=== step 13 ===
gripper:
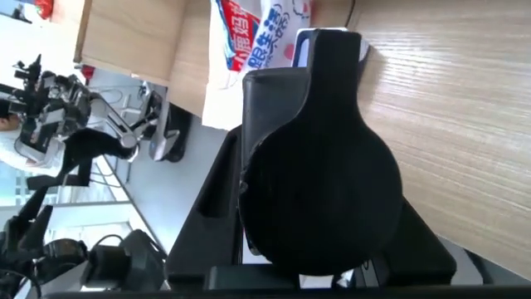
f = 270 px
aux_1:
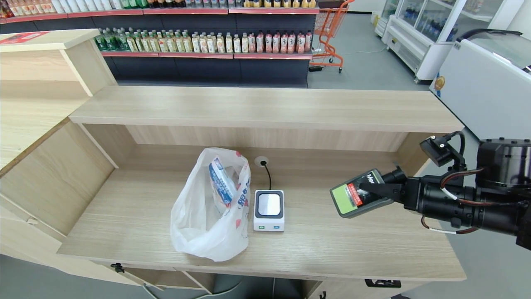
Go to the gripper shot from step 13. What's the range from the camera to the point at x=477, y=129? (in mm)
300

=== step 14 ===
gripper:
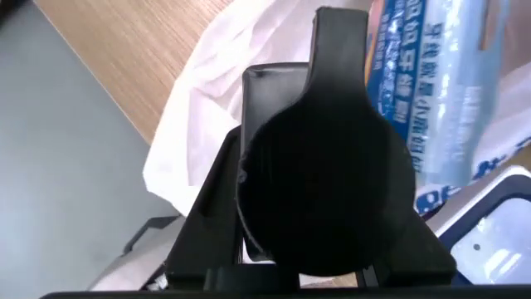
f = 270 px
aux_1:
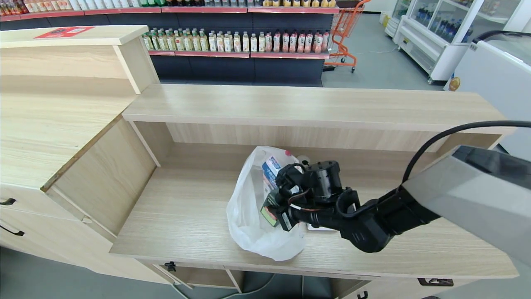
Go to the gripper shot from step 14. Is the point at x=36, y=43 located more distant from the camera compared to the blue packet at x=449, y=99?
yes

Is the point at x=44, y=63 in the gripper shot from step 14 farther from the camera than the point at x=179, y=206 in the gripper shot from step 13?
no

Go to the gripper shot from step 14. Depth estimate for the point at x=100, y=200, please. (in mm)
1093

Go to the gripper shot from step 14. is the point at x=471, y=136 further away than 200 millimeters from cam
no

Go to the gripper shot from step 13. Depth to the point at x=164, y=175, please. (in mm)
2394

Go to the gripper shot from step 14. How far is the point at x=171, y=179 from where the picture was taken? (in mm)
196

